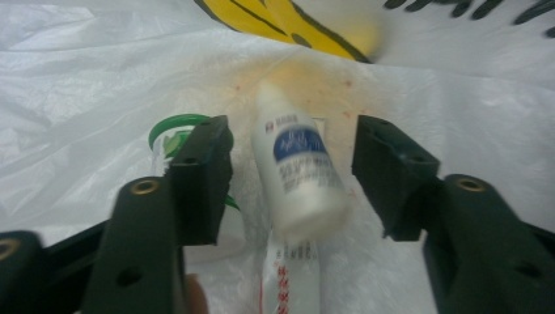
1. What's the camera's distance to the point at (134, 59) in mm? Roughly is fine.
The depth is 178 mm.
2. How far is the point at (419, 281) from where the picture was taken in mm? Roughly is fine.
125 mm, roughly.
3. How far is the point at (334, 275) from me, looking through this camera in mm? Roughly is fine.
I'd say 126 mm.
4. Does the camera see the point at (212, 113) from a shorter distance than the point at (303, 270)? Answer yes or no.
no
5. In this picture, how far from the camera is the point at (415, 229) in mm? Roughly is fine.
Looks like 79 mm.
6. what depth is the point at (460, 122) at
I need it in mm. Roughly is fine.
The depth is 173 mm.
